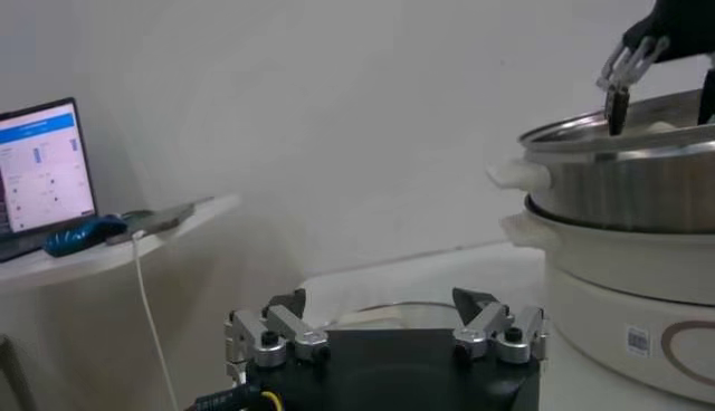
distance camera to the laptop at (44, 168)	0.72 metres.
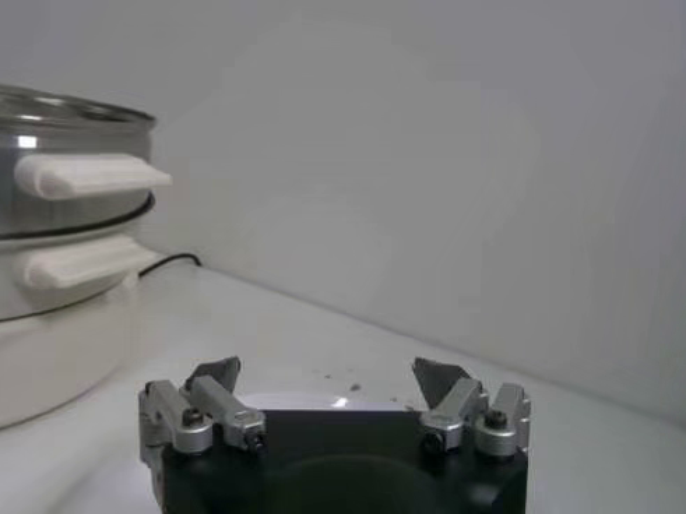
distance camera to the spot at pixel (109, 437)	0.33 metres.
